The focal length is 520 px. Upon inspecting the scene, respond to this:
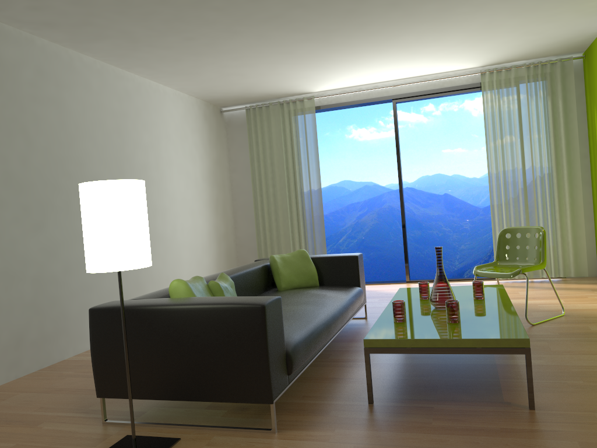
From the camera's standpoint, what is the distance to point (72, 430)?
2705 mm

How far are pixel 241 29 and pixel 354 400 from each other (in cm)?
316

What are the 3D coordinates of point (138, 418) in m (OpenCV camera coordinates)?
(-0.86, 1.05, 2.79)

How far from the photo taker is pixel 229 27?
4325mm

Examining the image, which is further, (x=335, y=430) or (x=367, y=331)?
(x=367, y=331)

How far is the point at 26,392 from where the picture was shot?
342 centimetres

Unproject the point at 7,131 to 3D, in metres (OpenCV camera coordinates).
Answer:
(-2.17, -0.69, 3.84)

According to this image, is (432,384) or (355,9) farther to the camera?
(355,9)

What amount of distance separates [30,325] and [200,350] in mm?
2090

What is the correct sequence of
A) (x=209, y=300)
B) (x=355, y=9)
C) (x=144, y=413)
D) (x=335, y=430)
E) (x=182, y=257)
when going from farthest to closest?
1. (x=182, y=257)
2. (x=355, y=9)
3. (x=144, y=413)
4. (x=209, y=300)
5. (x=335, y=430)

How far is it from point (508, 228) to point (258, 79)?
324 cm

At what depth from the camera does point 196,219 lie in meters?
6.48

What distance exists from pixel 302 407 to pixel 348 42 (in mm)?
3548

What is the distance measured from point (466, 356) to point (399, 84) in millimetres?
4156

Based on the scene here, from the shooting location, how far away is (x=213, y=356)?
8.23 feet

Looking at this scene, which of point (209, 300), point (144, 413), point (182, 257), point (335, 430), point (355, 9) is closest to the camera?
point (335, 430)

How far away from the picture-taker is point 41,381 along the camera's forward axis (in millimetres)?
3657

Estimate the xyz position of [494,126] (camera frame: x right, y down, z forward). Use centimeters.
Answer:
(239, -119, 631)

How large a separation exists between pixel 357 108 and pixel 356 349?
9967 mm

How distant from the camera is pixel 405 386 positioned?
2.95 metres

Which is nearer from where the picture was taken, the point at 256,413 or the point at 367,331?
the point at 256,413

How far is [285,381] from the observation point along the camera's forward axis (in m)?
2.64

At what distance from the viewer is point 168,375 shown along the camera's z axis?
102 inches
